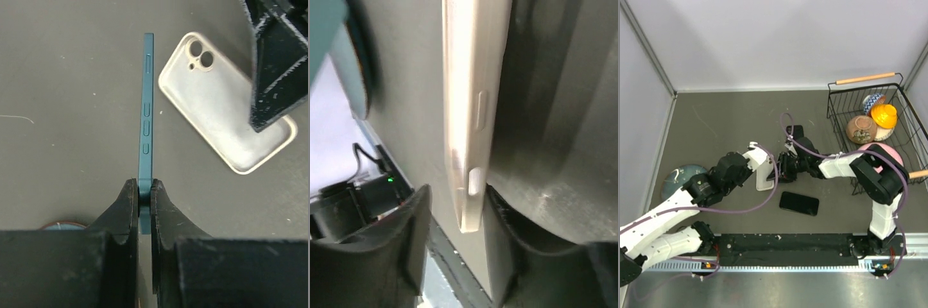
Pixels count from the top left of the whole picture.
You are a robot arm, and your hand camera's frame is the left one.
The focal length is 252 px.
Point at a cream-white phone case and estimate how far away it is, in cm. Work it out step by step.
Location: (224, 102)
Opposite edges: (170, 57), (273, 155)
Apparent span = sqrt((273 - 170)**2 + (155 - 57)**2) = 142 px
Actual span ~ 16.3 cm
Distance from the camera = focal length * actual span / apparent span = 252 * 16.3 / 142 = 28.9 cm
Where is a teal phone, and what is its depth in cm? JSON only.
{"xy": [146, 115], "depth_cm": 15.6}
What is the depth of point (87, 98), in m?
0.363
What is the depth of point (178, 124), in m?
0.306
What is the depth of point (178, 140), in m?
0.306
